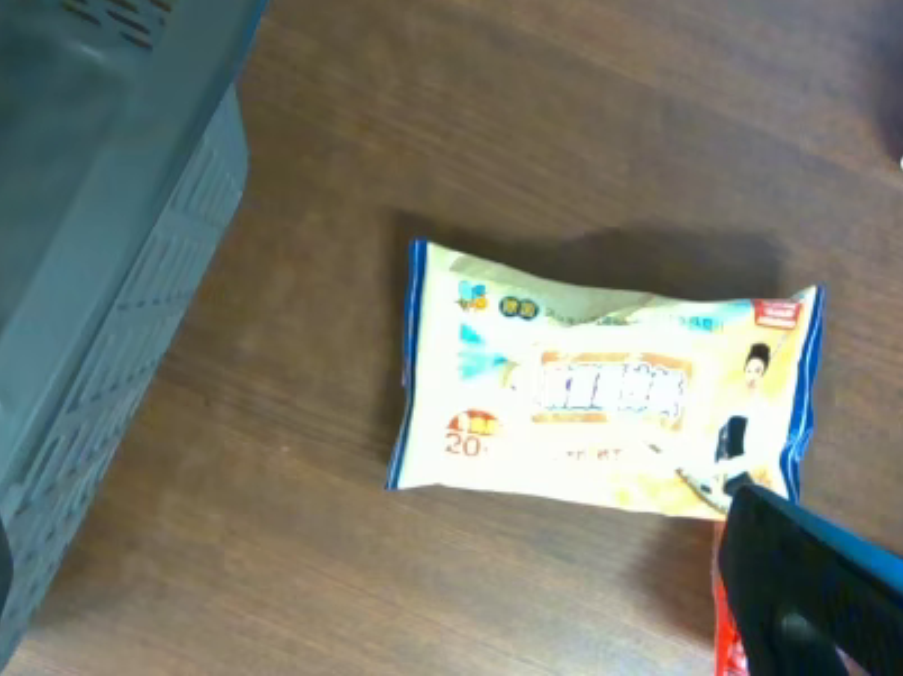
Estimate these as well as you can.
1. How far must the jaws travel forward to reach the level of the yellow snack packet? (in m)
Roughly 0.245 m.
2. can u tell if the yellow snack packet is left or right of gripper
It's right for the yellow snack packet.
